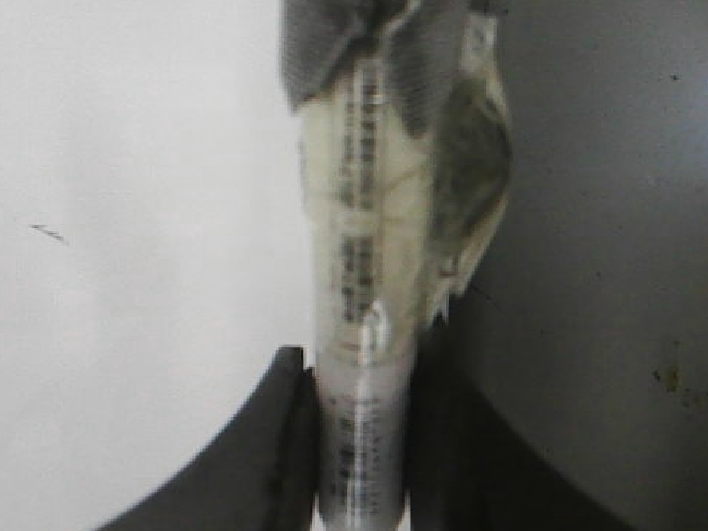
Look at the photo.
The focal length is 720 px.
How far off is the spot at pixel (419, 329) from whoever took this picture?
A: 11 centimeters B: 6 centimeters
A
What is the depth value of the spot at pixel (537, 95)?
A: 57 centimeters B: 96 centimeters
B
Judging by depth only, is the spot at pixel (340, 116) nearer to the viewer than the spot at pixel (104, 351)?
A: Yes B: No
A
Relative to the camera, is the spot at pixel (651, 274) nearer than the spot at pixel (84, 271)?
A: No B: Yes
A
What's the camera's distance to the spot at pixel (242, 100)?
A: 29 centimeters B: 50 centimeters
A
